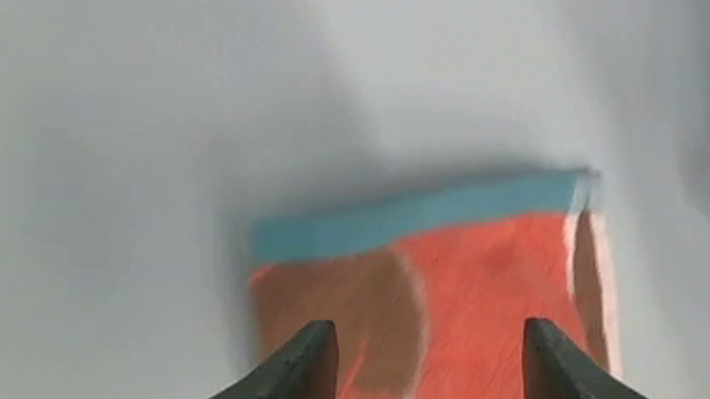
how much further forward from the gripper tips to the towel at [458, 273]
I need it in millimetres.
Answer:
68
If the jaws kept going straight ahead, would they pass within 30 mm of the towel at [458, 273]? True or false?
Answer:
False.
